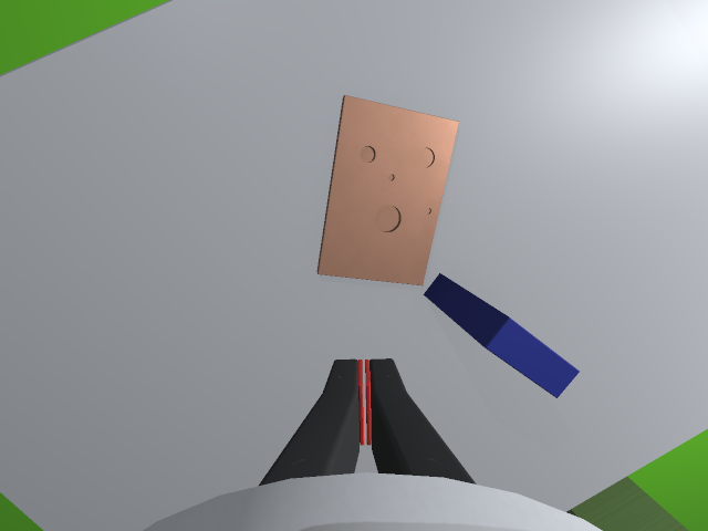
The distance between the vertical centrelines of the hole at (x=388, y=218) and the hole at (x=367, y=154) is 7cm.
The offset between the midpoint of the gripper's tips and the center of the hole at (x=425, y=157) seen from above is 15cm.
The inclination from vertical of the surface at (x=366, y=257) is 90°.
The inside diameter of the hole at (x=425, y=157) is 2cm.
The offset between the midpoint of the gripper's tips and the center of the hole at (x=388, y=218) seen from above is 9cm.
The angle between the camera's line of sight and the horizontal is 71°.
